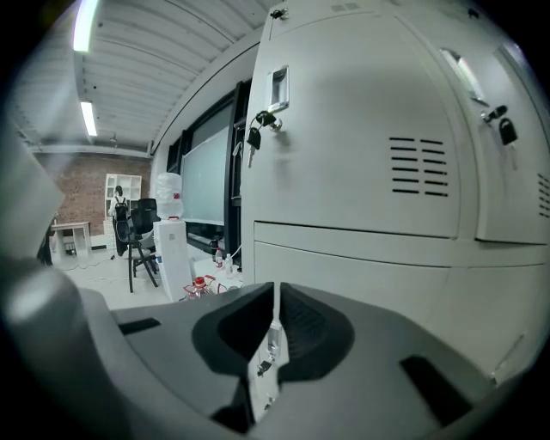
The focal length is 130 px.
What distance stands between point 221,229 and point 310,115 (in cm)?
180.4

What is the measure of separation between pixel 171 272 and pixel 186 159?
2.072 metres

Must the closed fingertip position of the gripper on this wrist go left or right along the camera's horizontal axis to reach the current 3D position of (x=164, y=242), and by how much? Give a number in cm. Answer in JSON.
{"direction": "left", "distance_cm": 106.7}

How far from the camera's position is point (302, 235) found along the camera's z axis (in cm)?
15.7

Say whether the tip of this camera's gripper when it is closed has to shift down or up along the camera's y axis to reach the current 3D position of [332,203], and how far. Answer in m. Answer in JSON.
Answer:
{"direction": "up", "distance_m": 0.072}

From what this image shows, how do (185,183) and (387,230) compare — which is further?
(185,183)

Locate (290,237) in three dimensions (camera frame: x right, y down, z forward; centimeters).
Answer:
(1.7, 2.3, 16.6)

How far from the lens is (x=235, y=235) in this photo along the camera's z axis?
135.6cm

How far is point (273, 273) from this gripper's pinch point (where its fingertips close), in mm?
82

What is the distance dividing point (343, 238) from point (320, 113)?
0.154 metres

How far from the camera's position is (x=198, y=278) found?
78.5 cm

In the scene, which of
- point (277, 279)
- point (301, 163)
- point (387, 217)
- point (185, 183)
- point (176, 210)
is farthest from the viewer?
point (185, 183)

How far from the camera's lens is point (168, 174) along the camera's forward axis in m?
1.041

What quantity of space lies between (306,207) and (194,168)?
2355mm

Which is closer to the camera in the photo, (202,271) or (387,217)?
(387,217)

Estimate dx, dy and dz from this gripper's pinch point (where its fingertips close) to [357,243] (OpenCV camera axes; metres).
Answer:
(0.093, -0.028, 0.017)

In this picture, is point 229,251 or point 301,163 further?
point 229,251

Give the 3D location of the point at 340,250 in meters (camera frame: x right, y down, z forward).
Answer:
(0.071, 0.034, 0.134)

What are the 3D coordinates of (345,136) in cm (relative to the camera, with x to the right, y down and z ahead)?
(7.6, -9.3, 11.9)

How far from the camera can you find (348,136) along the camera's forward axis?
0.386 feet

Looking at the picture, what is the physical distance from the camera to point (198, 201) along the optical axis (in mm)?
1784

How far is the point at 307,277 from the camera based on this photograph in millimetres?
157

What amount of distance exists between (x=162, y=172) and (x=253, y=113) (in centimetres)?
379.2

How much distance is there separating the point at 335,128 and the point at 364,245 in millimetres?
134

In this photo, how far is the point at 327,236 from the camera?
141mm

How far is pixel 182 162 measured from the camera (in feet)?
7.042

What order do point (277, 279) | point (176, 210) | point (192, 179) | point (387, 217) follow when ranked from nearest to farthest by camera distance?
point (387, 217)
point (277, 279)
point (176, 210)
point (192, 179)
